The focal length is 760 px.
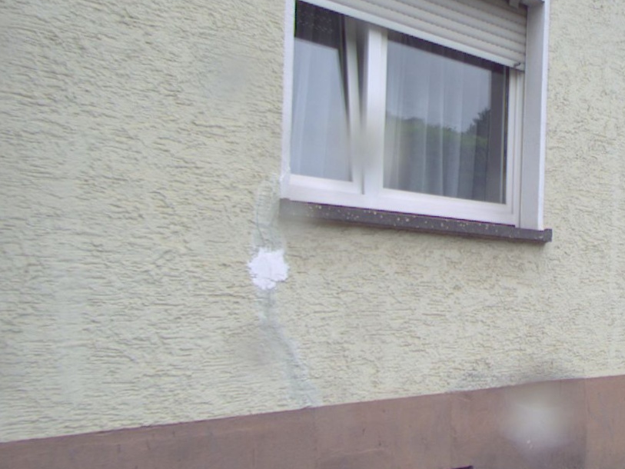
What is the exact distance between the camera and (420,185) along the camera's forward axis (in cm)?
467

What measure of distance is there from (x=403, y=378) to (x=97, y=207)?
1711mm

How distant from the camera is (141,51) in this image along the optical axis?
326 centimetres

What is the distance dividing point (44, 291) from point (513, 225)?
2.55 metres

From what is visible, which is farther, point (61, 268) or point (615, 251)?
point (615, 251)

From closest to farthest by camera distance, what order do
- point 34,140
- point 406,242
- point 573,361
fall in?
point 34,140, point 406,242, point 573,361

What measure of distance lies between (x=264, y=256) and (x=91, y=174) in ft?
2.61

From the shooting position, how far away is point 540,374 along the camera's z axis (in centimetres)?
449

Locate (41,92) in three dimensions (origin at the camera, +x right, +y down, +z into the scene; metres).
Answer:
(-0.96, -0.49, 3.05)

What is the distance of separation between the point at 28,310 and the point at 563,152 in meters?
3.21

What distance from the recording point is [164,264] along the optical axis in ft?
10.7

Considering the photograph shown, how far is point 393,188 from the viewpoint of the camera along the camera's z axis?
4.57m

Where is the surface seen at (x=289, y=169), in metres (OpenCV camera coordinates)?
(-0.09, -0.29, 3.66)

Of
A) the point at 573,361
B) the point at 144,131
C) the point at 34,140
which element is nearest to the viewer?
the point at 34,140

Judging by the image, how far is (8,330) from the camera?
2945 mm

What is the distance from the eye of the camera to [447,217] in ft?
14.2

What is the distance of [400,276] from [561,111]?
5.36 feet

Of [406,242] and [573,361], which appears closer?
[406,242]

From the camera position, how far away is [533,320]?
4493 mm

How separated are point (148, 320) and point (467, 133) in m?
2.54

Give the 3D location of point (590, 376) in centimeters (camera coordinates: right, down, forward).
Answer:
(183, 90, 477)

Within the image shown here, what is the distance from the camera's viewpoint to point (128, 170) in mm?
3219

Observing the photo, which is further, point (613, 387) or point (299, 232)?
point (613, 387)
